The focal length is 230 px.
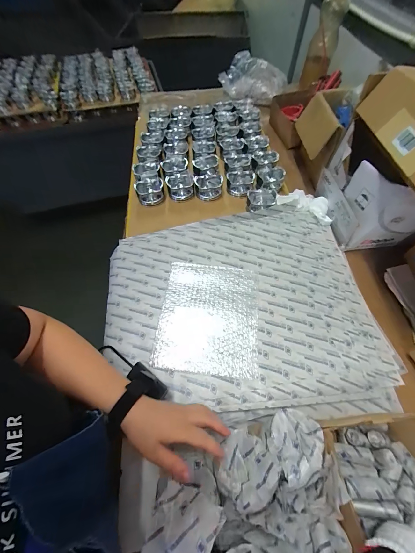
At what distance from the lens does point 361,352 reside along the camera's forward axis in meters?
0.461

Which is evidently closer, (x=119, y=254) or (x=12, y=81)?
(x=119, y=254)

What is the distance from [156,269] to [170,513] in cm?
43.1

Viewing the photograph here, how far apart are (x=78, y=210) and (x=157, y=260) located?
145.3 centimetres

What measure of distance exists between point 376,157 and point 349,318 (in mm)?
346

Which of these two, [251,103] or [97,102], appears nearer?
[251,103]

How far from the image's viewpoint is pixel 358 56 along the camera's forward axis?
952 mm

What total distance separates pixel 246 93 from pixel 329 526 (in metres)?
1.282

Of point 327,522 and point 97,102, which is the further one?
point 97,102

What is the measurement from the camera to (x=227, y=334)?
47.3cm

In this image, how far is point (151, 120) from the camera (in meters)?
0.879

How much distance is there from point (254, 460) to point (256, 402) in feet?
0.293

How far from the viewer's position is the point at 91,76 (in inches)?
52.78

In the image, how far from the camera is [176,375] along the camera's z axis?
0.439m

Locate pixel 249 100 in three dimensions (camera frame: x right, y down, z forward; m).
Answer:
(0.168, -0.709, 0.931)

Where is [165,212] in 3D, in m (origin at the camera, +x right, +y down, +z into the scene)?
(-0.127, -0.193, 0.695)

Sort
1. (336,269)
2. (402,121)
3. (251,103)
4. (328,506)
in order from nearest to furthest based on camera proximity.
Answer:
1. (328,506)
2. (402,121)
3. (336,269)
4. (251,103)

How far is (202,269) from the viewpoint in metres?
0.564

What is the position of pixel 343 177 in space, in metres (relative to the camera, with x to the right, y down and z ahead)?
(0.336, -0.244, 0.570)

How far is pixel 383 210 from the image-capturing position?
0.480m

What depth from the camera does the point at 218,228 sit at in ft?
2.073

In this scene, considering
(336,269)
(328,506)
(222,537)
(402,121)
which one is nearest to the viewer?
(328,506)

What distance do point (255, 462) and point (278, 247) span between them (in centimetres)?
45.1
